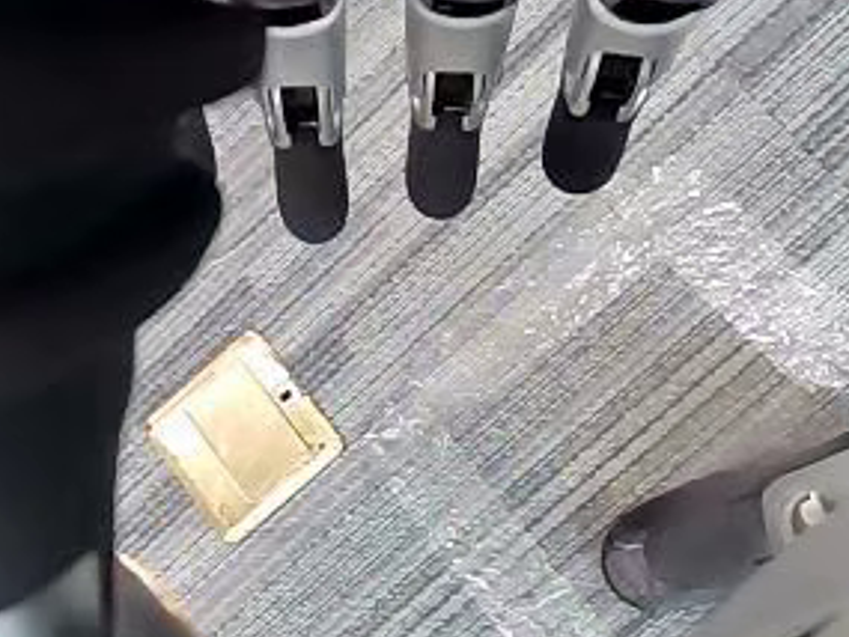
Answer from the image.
Give a pixel on a brass floor plate, and its distance along the optical axis in centimetres.
Answer:
(245,436), 61 cm
